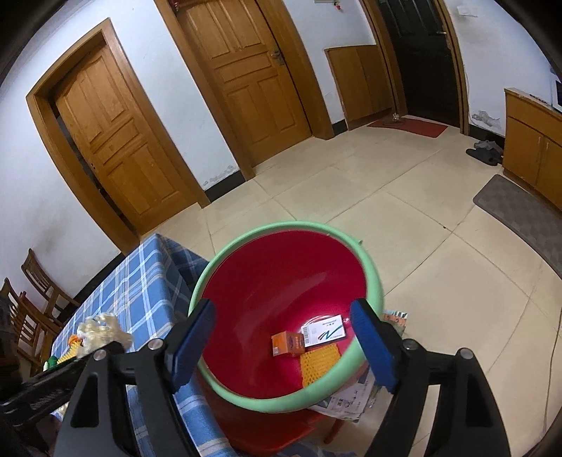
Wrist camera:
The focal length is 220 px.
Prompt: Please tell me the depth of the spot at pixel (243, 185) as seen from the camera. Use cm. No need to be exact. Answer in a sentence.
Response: From the lens, the spot at pixel (243, 185) is about 177 cm away.

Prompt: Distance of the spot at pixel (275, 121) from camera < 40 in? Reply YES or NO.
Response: NO

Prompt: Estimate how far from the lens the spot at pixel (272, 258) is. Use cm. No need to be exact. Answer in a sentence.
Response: The spot at pixel (272, 258) is at a depth of 34 cm.

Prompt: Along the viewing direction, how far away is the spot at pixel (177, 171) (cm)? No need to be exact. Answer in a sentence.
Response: Measured from the camera, the spot at pixel (177, 171) is 152 cm away.

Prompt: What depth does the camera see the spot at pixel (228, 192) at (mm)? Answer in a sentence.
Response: The spot at pixel (228, 192) appears at a camera distance of 1788 mm.

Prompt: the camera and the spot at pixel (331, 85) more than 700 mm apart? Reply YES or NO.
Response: YES

